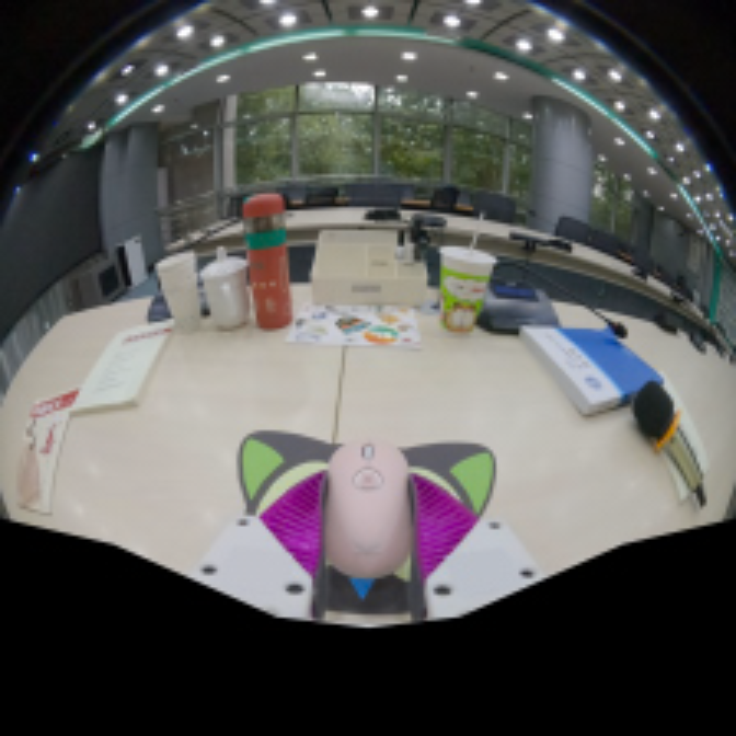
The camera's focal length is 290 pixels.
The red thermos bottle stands 0.212 meters high.
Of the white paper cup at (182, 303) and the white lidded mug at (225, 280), the white paper cup is less tall.
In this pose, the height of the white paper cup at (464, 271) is 0.132 meters.
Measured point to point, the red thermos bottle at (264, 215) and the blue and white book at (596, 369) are 0.564 meters apart.
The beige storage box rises 0.109 meters from the table.
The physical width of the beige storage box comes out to 0.220 meters.
